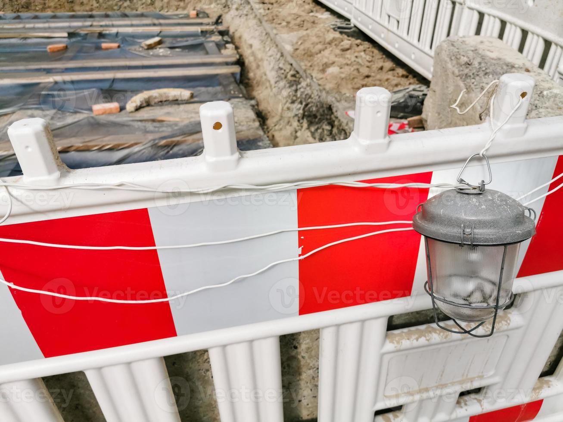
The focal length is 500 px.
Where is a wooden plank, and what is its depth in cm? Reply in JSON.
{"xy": [150, 29], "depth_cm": 396.4}
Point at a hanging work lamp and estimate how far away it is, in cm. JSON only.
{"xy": [471, 252], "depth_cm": 84.8}
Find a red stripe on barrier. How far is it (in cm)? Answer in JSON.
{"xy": [361, 255], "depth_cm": 97.7}
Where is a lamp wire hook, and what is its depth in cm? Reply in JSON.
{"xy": [482, 181], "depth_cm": 83.3}
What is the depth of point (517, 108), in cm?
85.1
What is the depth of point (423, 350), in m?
1.112
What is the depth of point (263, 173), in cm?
82.6
